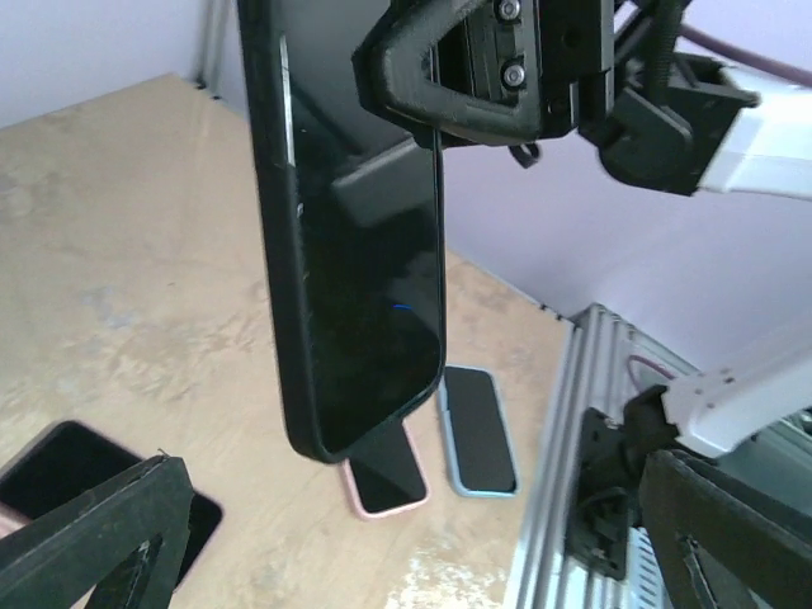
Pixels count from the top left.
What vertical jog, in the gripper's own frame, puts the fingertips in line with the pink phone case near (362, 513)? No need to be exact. 28 cm down
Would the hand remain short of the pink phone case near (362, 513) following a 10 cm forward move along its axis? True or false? true
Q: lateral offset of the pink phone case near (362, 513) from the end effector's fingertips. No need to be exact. 4 cm to the left
